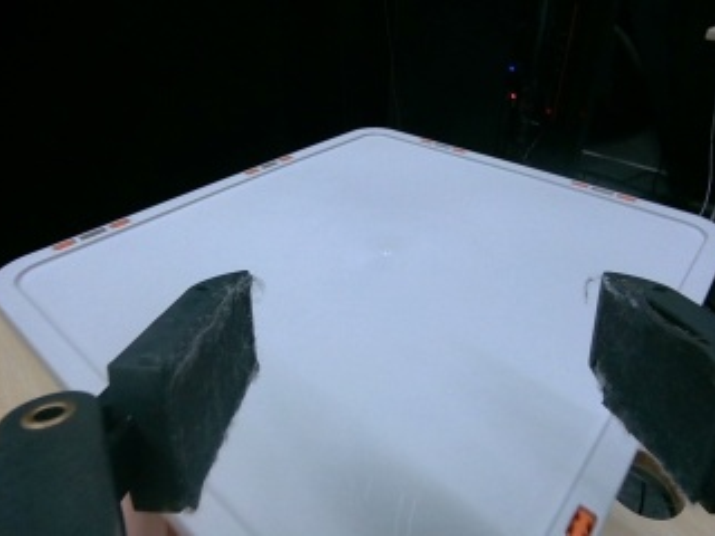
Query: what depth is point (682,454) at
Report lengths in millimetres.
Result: 69 millimetres
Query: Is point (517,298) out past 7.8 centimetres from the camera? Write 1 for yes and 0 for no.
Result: 1
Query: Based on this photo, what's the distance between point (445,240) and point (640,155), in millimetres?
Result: 2200 millimetres
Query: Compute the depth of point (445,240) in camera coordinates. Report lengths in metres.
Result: 0.232 metres
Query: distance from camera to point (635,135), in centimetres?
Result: 201.0 centimetres
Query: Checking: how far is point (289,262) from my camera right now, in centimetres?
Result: 22.0 centimetres
